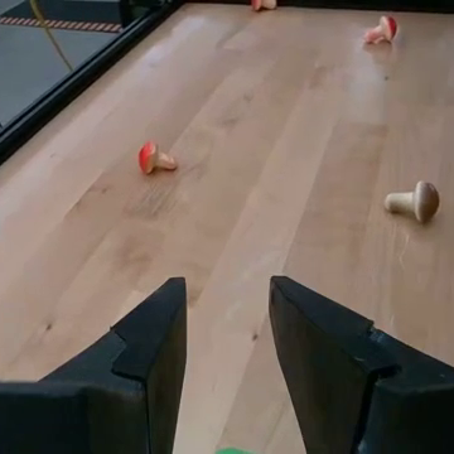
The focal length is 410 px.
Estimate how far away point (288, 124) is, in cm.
41.1
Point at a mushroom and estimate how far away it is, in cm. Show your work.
Position in the image: (419, 202)
Edges: (408, 214), (419, 182)
Apparent size = sqrt((419 - 408)^2 + (214 - 182)^2) = 34 px
True size ≈ 2.5 cm
Depth = focal length * true size / apparent size = 410 * 2.5 / 34 = 30.1 cm
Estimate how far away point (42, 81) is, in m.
2.540
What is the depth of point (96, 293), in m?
0.294
